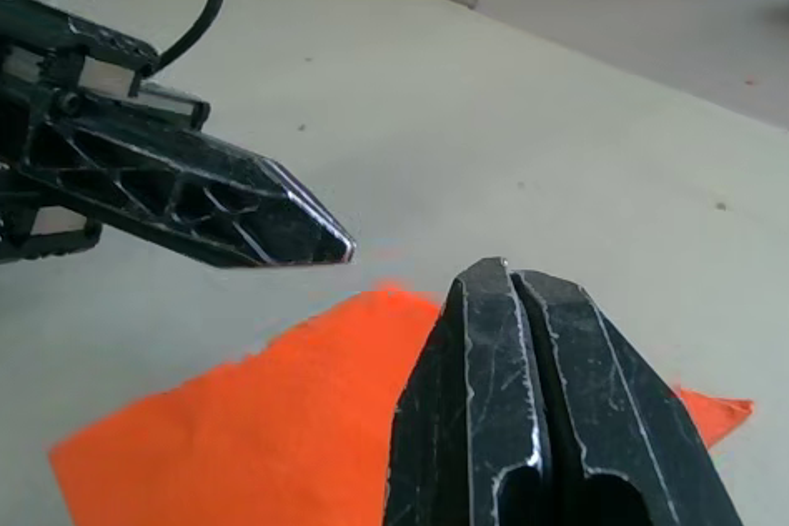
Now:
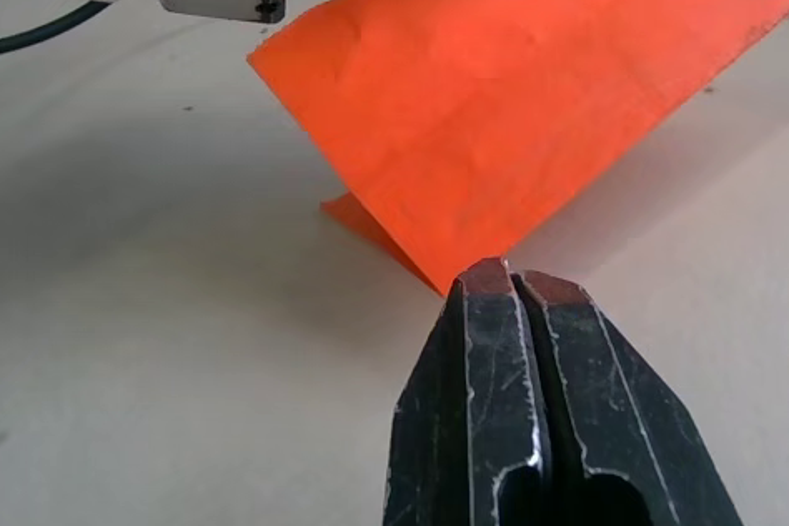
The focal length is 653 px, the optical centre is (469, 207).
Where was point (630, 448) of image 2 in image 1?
on the gripper
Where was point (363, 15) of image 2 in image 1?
moved
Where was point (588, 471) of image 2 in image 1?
on the gripper
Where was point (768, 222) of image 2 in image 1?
[766, 343]
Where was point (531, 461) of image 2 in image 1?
on the gripper
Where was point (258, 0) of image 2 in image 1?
moved
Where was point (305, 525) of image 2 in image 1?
out of view
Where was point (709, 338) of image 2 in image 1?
hidden
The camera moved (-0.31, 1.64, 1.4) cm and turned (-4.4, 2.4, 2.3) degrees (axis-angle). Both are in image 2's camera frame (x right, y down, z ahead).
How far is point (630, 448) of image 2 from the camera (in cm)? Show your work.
Same point in image 1: it moves with the camera, so can't triangulate
Depth ≈ 6.1 cm
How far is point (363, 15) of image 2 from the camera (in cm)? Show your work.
Same point in image 1: it moved, so can't triangulate
Depth ≈ 15.8 cm
